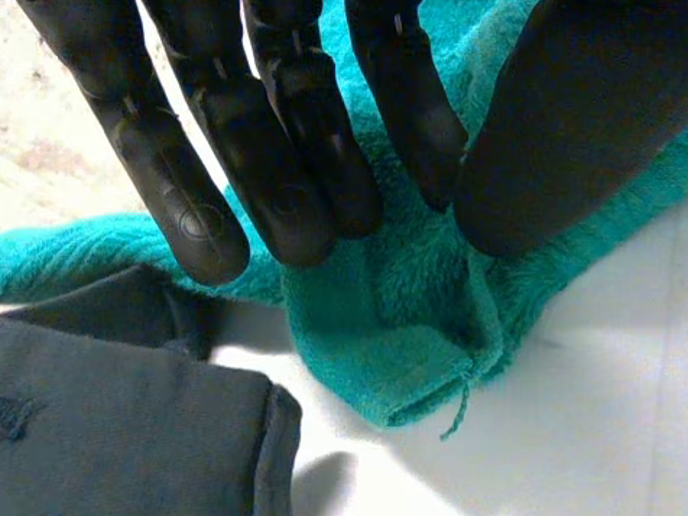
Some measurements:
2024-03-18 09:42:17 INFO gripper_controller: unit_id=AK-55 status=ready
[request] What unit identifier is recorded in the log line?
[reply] The recorded unit identifier is AK-55.
[request] What depth does the camera see the spot located at (70, 469) at? No need to be exact. Tell me briefly.
[reply] Somewhere near 9cm.
[request] What's the straight distance from the point at (195, 432) over to the spot located at (70, 469)? No need to be exact. Tell me briefly.
[reply] 2cm or so.
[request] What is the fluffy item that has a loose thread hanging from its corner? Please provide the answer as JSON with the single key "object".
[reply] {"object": "towel"}
[request] Given the point at (522, 336) and the point at (72, 151), return the one farther from the camera. Answer in a sentence.
[reply] I'd go with the point at (72, 151).
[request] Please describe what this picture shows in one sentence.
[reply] A black robotic hand reaches over a teal towel lying on a white surface, with a dark folded piece of fabric at the lower left.
